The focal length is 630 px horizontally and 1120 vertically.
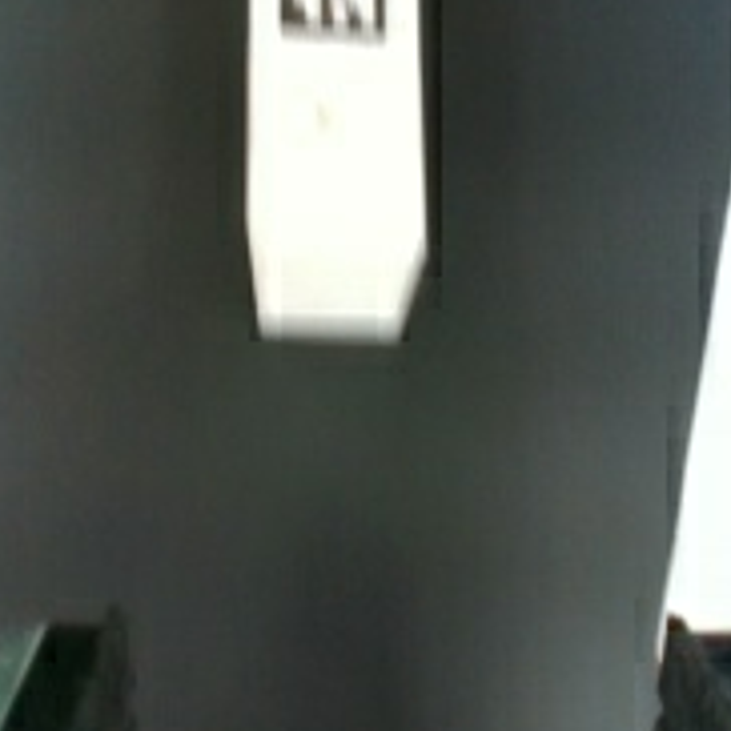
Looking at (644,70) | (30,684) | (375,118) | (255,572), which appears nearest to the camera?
(30,684)

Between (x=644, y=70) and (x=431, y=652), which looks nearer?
(x=431, y=652)

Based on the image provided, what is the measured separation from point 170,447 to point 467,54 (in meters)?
0.08

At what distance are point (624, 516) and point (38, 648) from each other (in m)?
0.11

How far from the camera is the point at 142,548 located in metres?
0.13

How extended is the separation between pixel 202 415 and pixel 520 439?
0.07m

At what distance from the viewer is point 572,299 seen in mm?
142

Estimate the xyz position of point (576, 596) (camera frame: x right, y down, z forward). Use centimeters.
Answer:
(4.3, 2.7, 13.3)

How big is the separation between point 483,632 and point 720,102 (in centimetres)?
9.2

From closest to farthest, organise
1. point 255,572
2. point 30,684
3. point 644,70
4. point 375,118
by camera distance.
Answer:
1. point 30,684
2. point 375,118
3. point 255,572
4. point 644,70

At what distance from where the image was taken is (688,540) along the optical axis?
0.14 m

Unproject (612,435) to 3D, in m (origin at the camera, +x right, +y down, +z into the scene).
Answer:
(0.053, 0.008, 0.138)

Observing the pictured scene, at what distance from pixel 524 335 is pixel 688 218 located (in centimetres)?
4.3

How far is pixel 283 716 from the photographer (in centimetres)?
12.5

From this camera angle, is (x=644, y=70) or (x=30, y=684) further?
(x=644, y=70)

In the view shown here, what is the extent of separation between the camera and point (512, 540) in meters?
0.13

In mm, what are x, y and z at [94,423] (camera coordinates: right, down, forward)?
(-55, 7, 128)

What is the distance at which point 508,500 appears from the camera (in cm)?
13.4

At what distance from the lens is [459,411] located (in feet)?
0.45

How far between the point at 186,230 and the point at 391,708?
0.230 feet

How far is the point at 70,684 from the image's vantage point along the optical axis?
0.07 metres

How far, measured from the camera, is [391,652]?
0.13m

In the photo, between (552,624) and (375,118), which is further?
(552,624)
